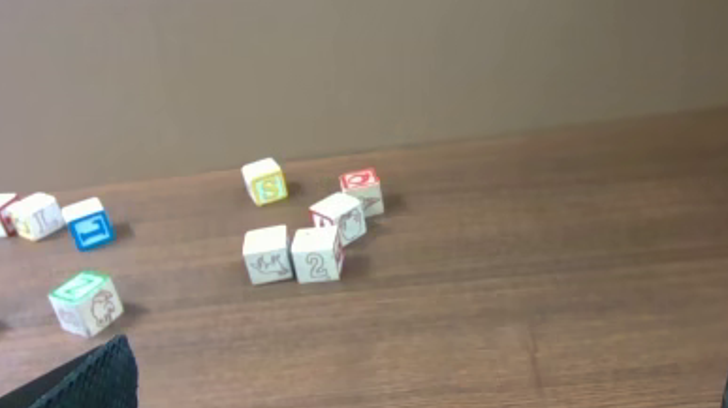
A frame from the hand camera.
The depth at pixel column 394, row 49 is 59.5cm.
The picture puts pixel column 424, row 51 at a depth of 59.5cm.
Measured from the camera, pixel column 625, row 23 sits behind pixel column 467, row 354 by 20.6cm.
